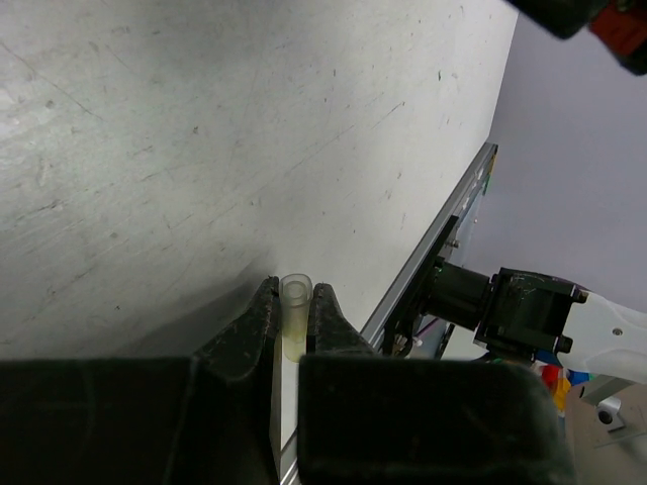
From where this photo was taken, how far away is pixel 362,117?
roughly 182 mm
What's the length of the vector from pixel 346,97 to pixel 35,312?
roughly 132 mm
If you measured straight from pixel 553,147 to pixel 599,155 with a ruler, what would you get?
roughly 58 mm
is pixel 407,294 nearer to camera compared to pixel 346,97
no
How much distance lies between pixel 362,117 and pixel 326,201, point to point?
roughly 43 mm
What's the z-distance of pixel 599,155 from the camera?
roughly 538 mm
